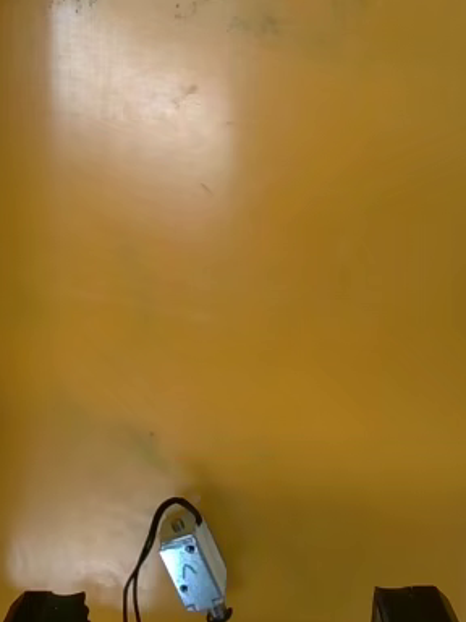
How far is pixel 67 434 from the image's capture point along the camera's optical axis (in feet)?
0.521

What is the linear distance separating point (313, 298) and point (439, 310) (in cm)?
2.9

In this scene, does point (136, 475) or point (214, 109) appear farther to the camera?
point (136, 475)

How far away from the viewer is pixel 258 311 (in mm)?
147

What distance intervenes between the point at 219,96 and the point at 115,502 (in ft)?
0.334

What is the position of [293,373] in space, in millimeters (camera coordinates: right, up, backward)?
(14, -15, -150)

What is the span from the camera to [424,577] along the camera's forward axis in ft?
0.521

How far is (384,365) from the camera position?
5.80 inches

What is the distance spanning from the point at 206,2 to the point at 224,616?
144mm

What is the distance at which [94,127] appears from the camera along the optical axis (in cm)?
14.1

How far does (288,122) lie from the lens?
13.7 centimetres

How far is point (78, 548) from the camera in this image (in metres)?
0.166

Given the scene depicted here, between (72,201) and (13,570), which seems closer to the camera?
(72,201)

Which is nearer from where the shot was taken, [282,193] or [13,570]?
[282,193]

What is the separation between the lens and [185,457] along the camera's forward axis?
0.157 m

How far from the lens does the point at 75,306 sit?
15.1 centimetres

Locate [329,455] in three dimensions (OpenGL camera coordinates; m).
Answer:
(0.023, -0.035, -0.154)

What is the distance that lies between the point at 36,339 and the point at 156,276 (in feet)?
0.111

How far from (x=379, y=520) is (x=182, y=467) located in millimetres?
51

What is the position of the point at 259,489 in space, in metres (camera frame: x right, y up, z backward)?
(0.007, -0.044, -0.158)

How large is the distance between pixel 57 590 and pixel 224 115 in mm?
130
